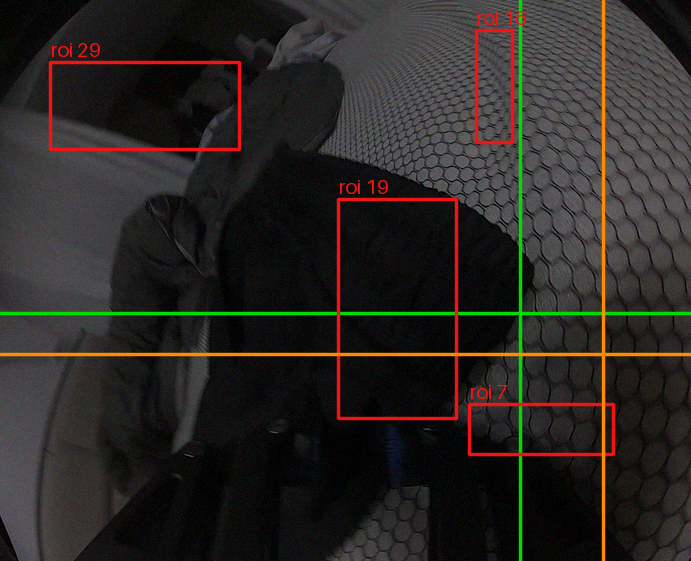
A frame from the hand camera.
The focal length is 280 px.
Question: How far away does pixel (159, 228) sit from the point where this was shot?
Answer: ~24.1 inches

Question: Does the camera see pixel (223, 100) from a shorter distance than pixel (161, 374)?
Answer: No

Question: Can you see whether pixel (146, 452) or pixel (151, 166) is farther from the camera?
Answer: Pixel (151, 166)

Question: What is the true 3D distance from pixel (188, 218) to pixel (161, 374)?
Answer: ~17.4 inches

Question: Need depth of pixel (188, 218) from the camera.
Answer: ~25.2 inches

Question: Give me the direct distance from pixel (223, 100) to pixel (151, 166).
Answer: ~104.2 inches

